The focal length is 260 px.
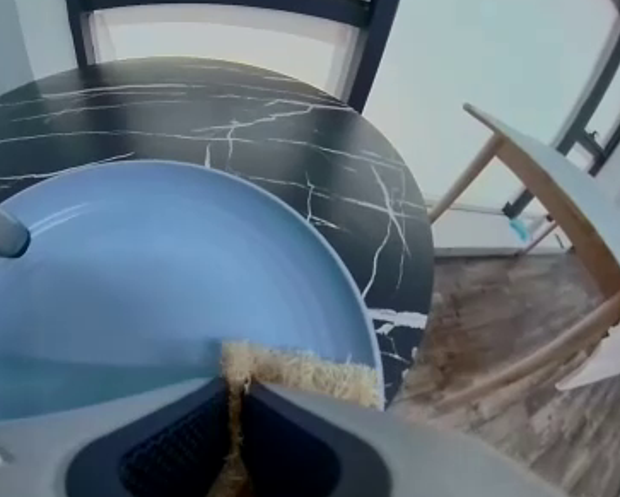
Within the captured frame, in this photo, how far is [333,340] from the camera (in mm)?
135

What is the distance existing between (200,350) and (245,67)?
1.879ft

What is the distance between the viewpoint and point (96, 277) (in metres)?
0.116

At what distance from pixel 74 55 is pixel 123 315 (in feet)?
2.866

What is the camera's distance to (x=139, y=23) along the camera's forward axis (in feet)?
1.688

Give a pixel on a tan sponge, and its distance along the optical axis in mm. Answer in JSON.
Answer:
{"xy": [304, 371], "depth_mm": 112}

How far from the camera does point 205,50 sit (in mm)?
668

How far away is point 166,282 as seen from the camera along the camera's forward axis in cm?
13.0

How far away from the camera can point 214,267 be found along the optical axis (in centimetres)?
14.4

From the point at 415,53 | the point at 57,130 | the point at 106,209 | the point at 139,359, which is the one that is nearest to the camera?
the point at 139,359

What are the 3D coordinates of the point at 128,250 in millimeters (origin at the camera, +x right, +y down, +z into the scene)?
(-109, 1, 130)

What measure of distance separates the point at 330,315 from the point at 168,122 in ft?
0.928

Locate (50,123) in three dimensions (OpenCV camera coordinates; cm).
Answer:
(-32.7, -17.2, 20.5)

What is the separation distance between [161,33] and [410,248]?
922 millimetres

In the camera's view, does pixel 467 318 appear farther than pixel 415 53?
Yes

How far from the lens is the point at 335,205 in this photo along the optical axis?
0.230 metres

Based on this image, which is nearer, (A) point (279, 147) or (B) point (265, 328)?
(B) point (265, 328)

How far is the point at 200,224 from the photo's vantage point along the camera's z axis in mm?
152
